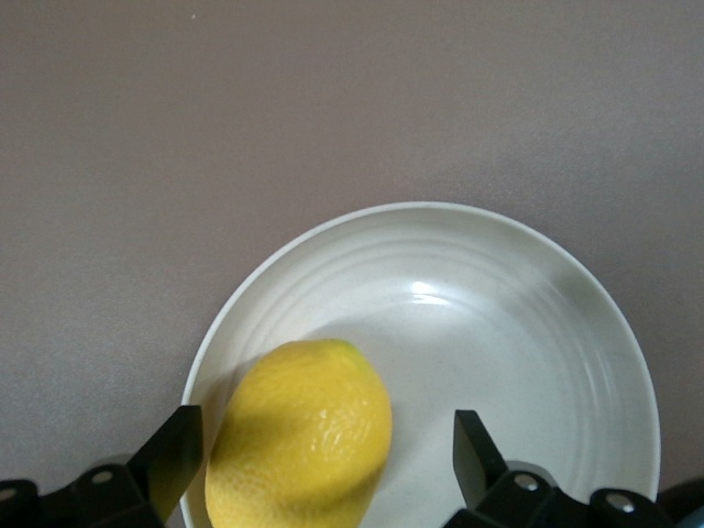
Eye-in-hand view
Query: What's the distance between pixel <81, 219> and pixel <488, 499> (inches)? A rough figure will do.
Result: 8 inches
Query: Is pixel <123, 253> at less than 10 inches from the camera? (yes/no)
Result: yes
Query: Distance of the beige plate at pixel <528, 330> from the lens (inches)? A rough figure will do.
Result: 8 inches
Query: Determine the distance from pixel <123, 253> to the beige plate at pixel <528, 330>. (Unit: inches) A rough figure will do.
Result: 7 inches
